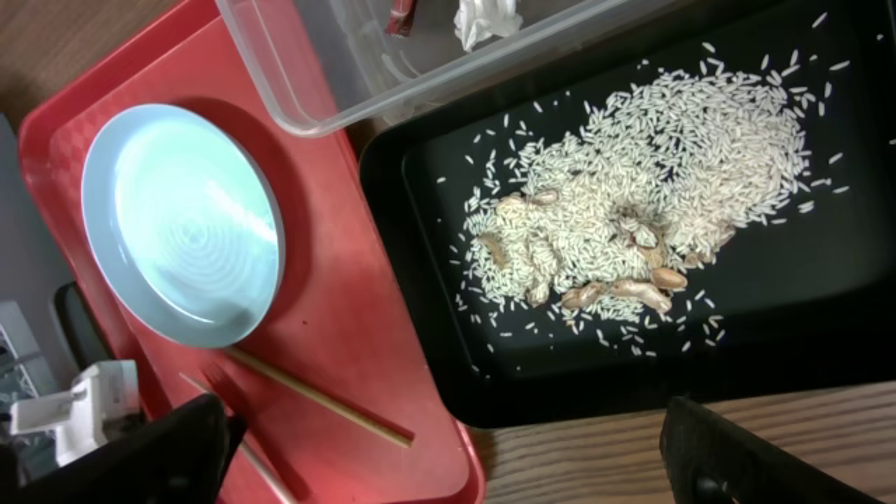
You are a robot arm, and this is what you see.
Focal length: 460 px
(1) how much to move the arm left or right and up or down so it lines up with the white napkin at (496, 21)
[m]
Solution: 0.025 metres right / 0.082 metres up
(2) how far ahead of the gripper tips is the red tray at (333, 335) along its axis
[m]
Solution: 0.210 metres
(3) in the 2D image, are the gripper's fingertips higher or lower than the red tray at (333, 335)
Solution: Lower
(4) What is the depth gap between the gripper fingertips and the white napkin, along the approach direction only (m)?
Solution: 0.182 metres
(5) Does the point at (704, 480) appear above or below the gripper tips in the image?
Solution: Below
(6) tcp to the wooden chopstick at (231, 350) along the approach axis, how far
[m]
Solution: 0.232 metres
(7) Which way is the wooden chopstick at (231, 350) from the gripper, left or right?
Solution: Left
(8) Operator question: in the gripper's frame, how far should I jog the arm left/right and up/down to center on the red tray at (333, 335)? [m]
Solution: 0.083 metres left / 0.127 metres down
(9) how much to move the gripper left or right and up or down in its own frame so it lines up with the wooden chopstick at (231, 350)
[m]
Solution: 0.176 metres left / 0.158 metres down
